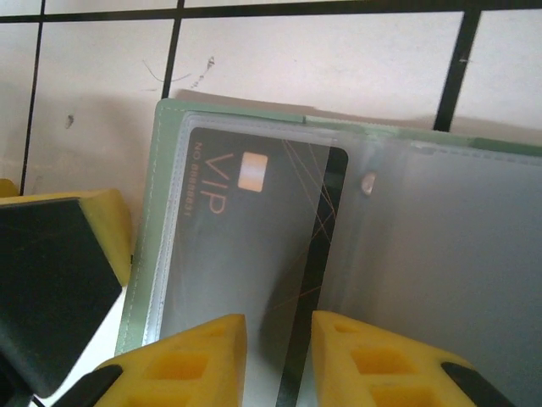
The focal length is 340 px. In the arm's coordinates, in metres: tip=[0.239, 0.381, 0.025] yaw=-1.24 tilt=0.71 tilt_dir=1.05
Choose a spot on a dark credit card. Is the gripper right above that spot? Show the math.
Dark credit card: pixel (246, 238)
Spot straight below the gripper: (292, 322)
Offset right in the picture ≈ -0.015 m
Offset up in the picture ≈ 0.025 m
Picture right, in the arm's axes = (cos(yaw), sin(yaw)) = (cos(-1.24), sin(-1.24)) = (0.325, -0.946)
Picture up, in the arm's axes = (-sin(yaw), cos(yaw)) = (0.946, 0.325)
Move = offset right × picture right + offset up × picture up = -0.015 × (0.325, -0.946) + 0.025 × (0.946, 0.325) = (0.019, 0.022) m
Goal = tip + move = (0.239, 0.381) + (0.019, 0.022) = (0.258, 0.403) m
Distance to move = √(0.019² + 0.022²) = 0.029 m
Lined up (within 0.02 m)? 0.029 ≥ 0.02, so no
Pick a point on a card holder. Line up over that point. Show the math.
Card holder: pixel (246, 113)
Spot straight below the gripper: (292, 322)
Offset right in the picture ≈ -0.014 m
Offset up in the picture ≈ 0.066 m
Picture right, in the arm's axes = (cos(yaw), sin(yaw)) = (cos(-1.24), sin(-1.24)) = (0.325, -0.946)
Picture up, in the arm's axes = (-sin(yaw), cos(yaw)) = (0.946, 0.325)
Move = offset right × picture right + offset up × picture up = -0.014 × (0.325, -0.946) + 0.066 × (0.946, 0.325) = (0.058, 0.035) m
Goal = tip + move = (0.239, 0.381) + (0.058, 0.035) = (0.297, 0.416) m
Distance to move = √(0.058² + 0.035²) = 0.068 m
Already lined up (within 0.02 m)? 0.068 ≥ 0.02, so no
